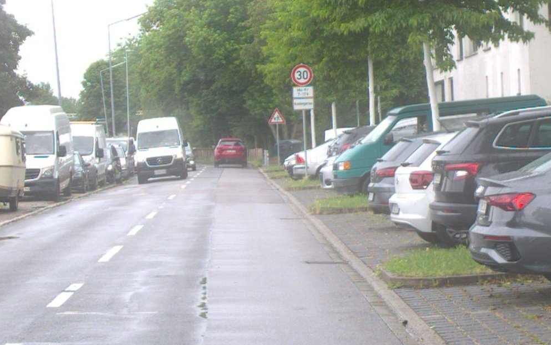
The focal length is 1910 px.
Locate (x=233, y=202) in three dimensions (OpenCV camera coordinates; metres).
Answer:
(-1.18, 0.84, 53.98)

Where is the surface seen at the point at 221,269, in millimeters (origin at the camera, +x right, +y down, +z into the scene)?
(-670, 1192, 23633)

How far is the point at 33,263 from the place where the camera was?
1045 inches

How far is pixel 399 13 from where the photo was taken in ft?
125

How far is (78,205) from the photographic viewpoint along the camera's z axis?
58.4 metres

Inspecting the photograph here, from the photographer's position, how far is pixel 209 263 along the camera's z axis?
24788mm

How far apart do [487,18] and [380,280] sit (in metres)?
16.1

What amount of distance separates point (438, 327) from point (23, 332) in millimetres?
3505

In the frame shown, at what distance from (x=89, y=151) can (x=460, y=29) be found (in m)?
27.8

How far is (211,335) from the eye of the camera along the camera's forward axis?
15.5 metres

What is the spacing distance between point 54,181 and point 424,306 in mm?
37892

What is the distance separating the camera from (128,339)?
15.1 m

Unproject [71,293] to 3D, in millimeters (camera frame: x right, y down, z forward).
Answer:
(-2164, 1273, 20241)

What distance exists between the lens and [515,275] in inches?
623

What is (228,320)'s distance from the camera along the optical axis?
17.1 metres

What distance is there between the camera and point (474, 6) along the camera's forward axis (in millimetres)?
36824
